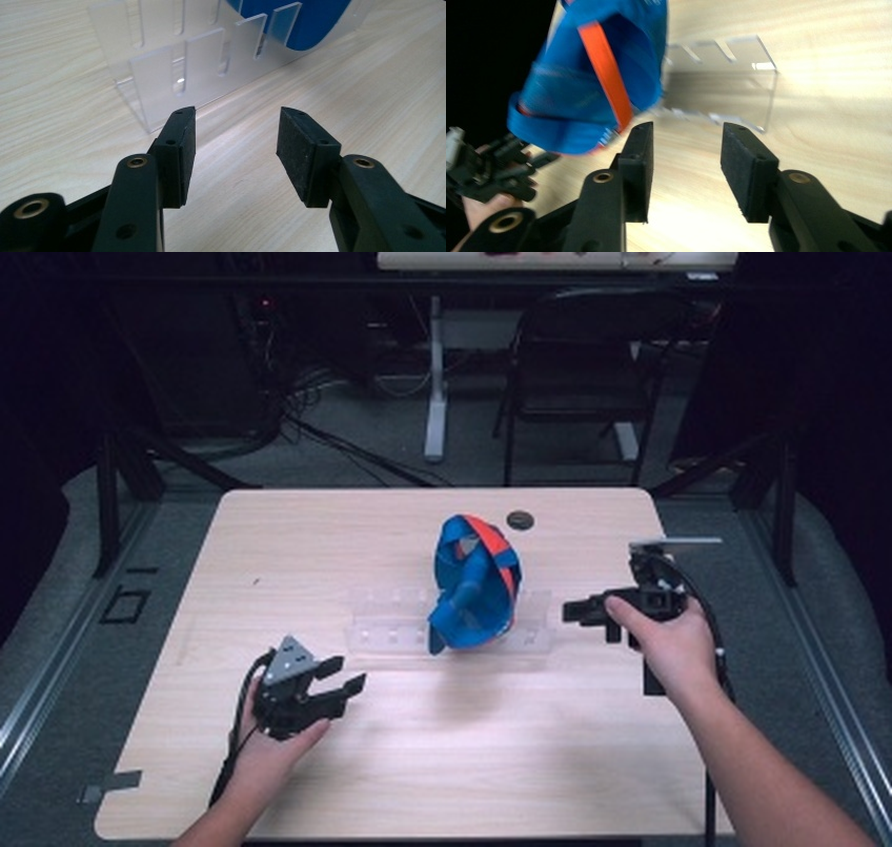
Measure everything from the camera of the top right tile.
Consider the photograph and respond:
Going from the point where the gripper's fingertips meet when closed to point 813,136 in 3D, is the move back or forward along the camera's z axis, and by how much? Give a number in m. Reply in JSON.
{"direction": "forward", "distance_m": 0.084}

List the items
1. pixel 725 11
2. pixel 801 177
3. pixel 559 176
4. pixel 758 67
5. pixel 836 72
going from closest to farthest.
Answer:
pixel 801 177 < pixel 836 72 < pixel 758 67 < pixel 725 11 < pixel 559 176

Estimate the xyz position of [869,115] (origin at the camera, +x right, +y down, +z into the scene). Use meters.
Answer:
(0.156, -0.008, 0.176)

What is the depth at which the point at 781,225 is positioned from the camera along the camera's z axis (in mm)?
68

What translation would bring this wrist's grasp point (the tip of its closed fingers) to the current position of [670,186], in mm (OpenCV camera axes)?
(-6, 67, 165)

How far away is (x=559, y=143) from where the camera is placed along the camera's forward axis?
0.190 meters

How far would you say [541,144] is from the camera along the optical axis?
18.5 cm

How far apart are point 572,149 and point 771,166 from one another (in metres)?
0.169

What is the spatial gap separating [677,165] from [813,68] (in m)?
0.171

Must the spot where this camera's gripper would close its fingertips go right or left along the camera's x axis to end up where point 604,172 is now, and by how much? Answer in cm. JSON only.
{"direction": "left", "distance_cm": 2.9}

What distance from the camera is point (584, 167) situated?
15.32 inches

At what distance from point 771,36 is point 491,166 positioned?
399 millimetres

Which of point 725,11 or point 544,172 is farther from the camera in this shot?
point 544,172

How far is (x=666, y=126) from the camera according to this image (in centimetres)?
29.7

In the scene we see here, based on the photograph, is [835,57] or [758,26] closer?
[835,57]

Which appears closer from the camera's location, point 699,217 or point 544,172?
point 699,217

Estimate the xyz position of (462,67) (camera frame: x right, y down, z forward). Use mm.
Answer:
(-820, -231, 903)

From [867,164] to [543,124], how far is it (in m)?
0.251

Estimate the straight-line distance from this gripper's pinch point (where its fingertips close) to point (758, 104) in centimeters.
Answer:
14.4

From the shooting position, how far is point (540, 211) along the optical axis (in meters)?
0.451

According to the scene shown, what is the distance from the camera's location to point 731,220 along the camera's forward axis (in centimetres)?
22.7

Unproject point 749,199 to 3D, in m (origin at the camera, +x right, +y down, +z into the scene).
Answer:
(0.026, 0.024, 0.075)

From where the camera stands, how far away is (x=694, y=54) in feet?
0.890

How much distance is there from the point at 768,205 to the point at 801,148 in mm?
153

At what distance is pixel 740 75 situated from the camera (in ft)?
0.798

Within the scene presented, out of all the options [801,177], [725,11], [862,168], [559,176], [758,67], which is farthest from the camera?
[559,176]
